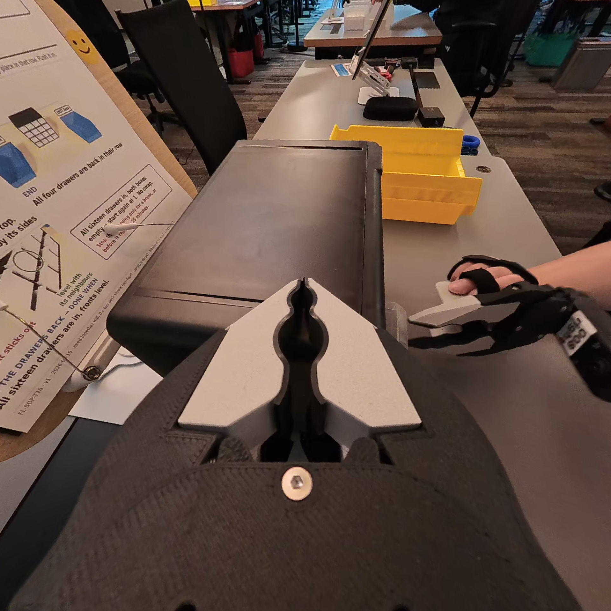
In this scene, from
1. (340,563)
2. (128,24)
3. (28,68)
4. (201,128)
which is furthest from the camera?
(201,128)

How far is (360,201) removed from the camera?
8.24 inches

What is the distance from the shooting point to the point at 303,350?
0.448ft

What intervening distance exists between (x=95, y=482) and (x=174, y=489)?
0.020 metres

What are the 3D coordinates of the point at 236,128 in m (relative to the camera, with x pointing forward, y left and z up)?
(1.051, 0.282, 0.732)

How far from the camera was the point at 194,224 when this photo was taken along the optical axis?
7.83 inches

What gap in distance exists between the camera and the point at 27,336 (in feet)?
0.614

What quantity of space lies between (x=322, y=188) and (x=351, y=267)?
97 mm

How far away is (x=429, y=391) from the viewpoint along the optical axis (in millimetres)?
73

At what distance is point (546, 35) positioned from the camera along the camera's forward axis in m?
3.277

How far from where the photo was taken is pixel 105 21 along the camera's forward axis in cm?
205.3

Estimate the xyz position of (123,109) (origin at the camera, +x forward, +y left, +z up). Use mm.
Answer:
(273, 193, 210)

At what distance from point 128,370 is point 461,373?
0.453m

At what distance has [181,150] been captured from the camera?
7.855ft

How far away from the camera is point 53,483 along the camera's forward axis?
28.3cm

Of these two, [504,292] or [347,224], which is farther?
[504,292]

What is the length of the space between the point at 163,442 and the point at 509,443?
37.2 cm

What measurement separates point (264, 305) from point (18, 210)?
0.224 metres

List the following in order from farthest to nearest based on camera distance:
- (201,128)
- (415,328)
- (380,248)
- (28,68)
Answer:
(201,128), (415,328), (28,68), (380,248)

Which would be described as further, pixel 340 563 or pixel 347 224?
pixel 347 224

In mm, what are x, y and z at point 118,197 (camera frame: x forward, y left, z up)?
(256, 187, 109)

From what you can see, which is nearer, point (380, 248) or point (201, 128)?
point (380, 248)

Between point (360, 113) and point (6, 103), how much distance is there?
1093mm
